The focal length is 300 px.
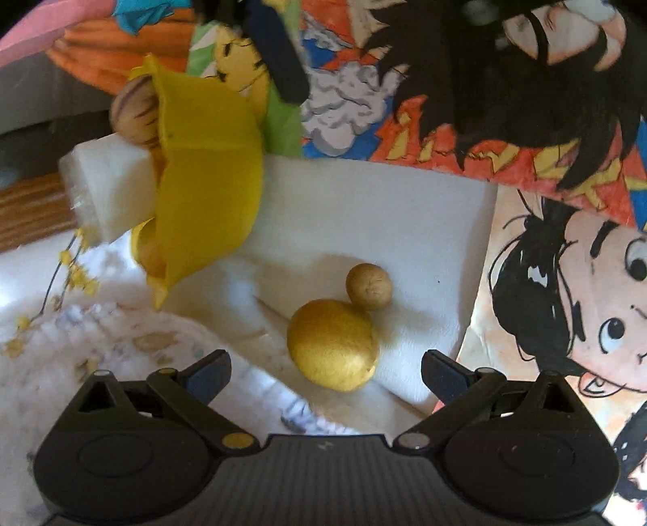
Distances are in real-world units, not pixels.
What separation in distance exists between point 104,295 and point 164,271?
71mm

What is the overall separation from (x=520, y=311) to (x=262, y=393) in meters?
0.137

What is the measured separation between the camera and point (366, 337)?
0.574ft

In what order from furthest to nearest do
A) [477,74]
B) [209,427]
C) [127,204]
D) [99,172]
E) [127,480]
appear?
[127,204] > [99,172] > [477,74] > [209,427] > [127,480]

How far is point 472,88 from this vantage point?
10.3 cm

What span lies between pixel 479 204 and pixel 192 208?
0.179 meters

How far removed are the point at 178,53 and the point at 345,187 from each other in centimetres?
57.3

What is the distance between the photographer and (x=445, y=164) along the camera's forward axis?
0.418 feet

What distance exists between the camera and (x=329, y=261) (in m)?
0.204

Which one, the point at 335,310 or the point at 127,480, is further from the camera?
the point at 335,310

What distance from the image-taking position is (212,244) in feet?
0.764

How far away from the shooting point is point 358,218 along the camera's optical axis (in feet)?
0.580

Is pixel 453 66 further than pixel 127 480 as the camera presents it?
Yes

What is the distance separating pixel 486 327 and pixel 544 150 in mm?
88

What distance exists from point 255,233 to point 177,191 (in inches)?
3.79

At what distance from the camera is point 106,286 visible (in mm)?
232

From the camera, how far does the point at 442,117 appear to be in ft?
0.394

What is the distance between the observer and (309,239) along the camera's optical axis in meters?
0.213

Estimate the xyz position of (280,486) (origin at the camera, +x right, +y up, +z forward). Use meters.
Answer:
(-0.008, -0.037, 0.045)

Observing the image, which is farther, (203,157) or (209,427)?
(203,157)

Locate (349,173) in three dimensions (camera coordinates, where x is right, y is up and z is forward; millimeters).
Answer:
(14, 64, 172)

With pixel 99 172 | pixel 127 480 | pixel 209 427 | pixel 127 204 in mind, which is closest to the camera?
pixel 127 480

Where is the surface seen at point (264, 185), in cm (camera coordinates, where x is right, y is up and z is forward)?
(-5.1, 7.8, 23.5)
